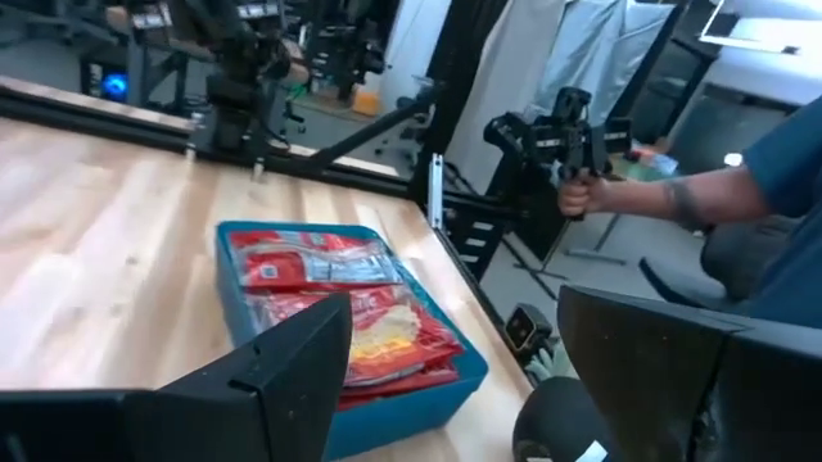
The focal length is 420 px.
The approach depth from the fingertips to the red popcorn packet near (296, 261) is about 0.261 meters.
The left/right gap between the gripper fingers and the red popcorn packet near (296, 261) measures 0.122 meters to the left.
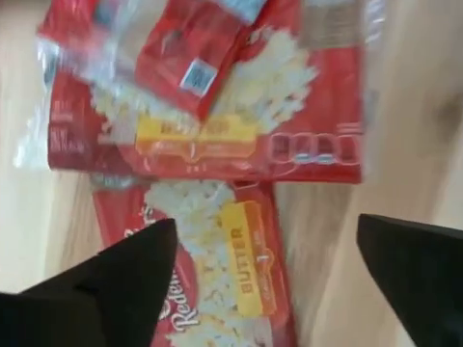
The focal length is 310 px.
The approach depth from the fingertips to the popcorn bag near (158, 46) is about 0.060 meters.
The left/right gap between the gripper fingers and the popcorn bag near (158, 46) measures 0.047 meters to the left.
